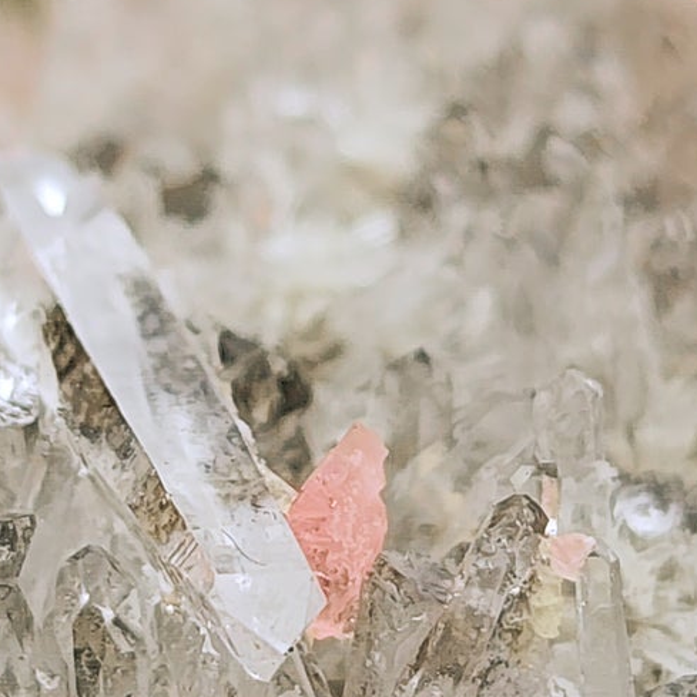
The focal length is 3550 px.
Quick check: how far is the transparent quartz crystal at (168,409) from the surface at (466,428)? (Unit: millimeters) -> 11 mm
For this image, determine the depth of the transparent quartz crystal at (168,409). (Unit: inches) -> 4.5 in
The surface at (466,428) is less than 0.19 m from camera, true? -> yes
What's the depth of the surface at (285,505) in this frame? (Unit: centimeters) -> 11.2 cm
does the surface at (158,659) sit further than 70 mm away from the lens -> yes
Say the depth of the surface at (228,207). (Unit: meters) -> 0.129 m
